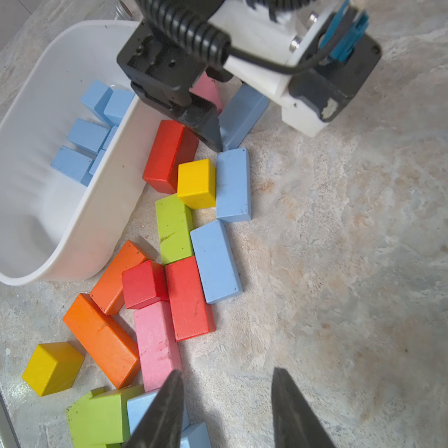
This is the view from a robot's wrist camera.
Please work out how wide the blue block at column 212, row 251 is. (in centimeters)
3.1
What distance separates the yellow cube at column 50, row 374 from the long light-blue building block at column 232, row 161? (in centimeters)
23.2
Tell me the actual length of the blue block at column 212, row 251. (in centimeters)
6.1
